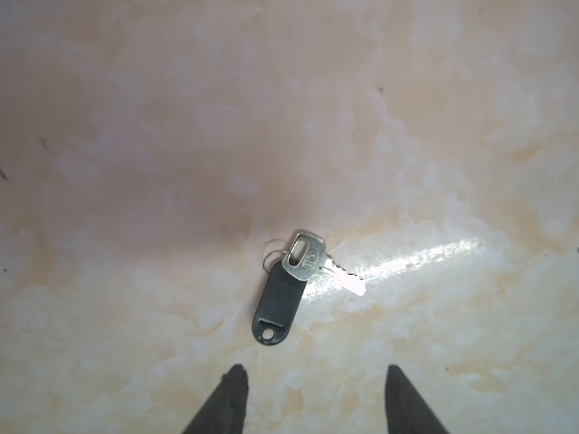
Please verify whether the lens is less than 11 inches from the black-tagged key @ (x=291, y=282).
Answer:
Yes
Estimate depth: the table @ (x=486, y=81). [inches]
Answer:
About 5.5 inches
Does the camera see the spot at (x=398, y=427) at a greater distance than the spot at (x=539, y=5)?
Answer:
No
